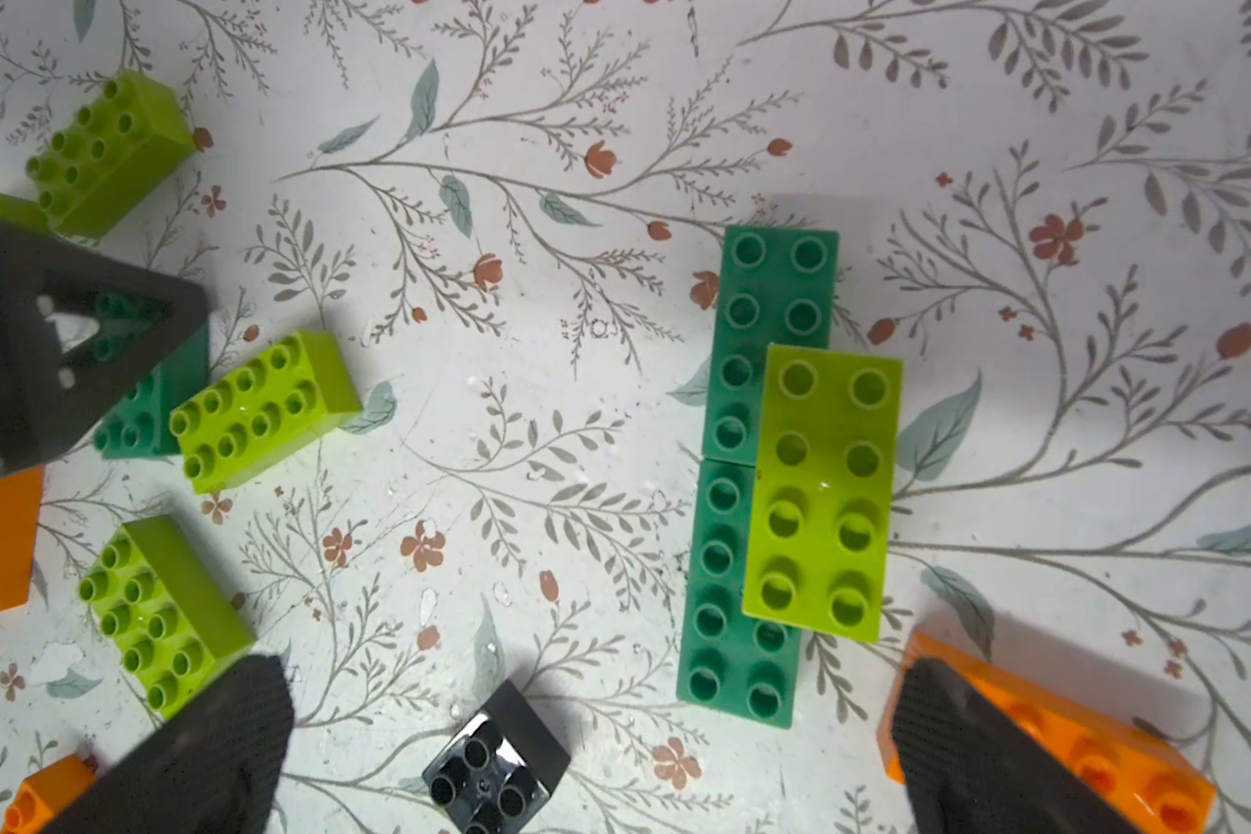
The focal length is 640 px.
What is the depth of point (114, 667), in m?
0.27
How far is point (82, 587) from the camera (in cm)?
24.3
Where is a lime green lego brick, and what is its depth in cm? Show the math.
Location: (831, 393)
Edge pixels: (755, 487), (889, 499)
Size in pixels = √((889 − 755)² + (499 − 487)²) = 135 px
Physical size ≈ 3.1 cm
Distance = focal length × physical size ÷ size in pixels = 640 × 3.1 ÷ 135 = 14.7 cm
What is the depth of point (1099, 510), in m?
0.17
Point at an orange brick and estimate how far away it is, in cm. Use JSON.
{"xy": [1127, 764], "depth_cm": 15.1}
